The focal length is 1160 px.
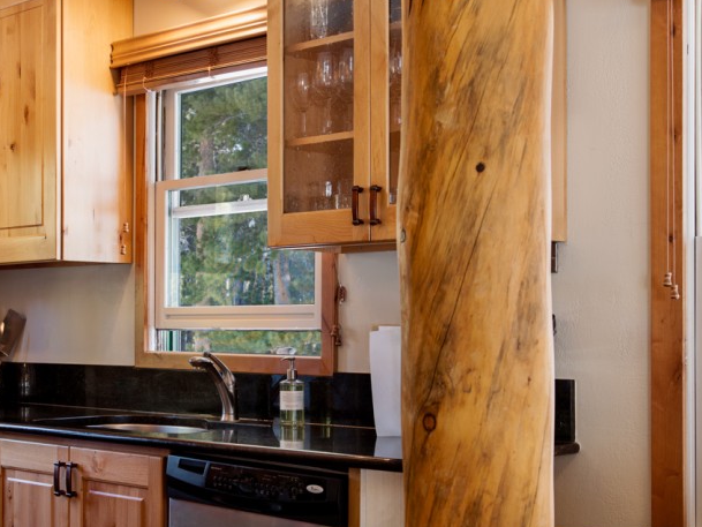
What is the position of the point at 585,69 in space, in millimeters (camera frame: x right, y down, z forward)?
(570, -470, 2934)

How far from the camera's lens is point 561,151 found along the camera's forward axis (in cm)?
294

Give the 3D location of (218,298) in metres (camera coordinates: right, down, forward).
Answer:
(-0.45, 0.12, 3.91)

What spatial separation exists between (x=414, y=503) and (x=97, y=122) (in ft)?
9.82

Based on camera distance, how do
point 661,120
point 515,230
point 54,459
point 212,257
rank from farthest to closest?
1. point 212,257
2. point 54,459
3. point 661,120
4. point 515,230

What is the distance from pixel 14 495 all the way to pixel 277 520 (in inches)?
43.3

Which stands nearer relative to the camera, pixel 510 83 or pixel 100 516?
pixel 510 83

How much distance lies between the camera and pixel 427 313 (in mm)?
1301

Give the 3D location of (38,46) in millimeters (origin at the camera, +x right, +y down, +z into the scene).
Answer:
(-1079, -746, 3997)

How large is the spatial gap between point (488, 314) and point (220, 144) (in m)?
2.74

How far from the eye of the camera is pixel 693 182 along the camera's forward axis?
279cm

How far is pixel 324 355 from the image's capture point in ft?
11.4

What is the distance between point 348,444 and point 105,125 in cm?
175

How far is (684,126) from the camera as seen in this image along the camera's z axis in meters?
2.77

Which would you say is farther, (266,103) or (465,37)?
(266,103)

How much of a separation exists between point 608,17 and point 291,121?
87cm

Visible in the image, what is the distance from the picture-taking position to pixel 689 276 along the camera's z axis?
276cm

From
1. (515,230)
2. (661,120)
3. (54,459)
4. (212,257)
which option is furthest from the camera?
(212,257)

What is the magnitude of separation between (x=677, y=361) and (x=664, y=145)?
0.50 meters

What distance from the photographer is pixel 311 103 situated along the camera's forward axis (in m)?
3.19

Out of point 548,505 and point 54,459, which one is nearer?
point 548,505

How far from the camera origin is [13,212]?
160 inches

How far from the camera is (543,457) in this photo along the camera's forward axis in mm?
1301
